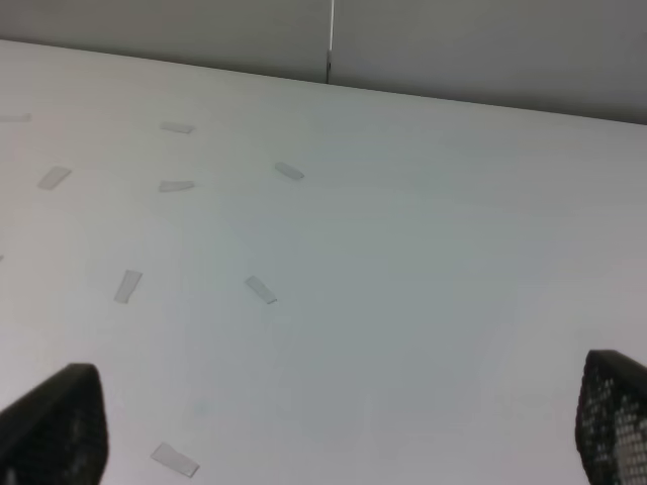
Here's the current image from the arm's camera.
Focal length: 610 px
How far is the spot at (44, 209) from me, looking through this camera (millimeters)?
The spot at (44, 209) lies at roughly 528 mm from the camera.
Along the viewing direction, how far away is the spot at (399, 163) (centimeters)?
The z-distance from the camera to the spot at (399, 163) is 59.8 cm.
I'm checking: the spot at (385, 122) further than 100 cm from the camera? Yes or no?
no
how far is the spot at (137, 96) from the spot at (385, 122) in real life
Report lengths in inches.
The estimated distance from the spot at (137, 96) to the spot at (385, 122) is 10.3 in.
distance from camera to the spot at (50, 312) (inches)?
The camera is separated from the spot at (50, 312) by 17.9 in.
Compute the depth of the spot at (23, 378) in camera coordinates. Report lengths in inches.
The camera sees the spot at (23, 378) at a depth of 16.4 in.
